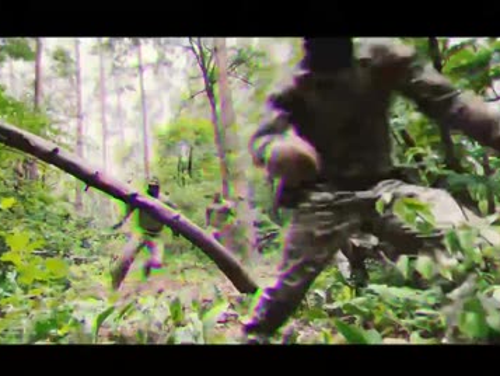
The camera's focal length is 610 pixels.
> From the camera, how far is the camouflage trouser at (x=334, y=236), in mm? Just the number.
2386
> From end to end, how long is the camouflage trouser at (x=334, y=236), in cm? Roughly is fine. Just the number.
95
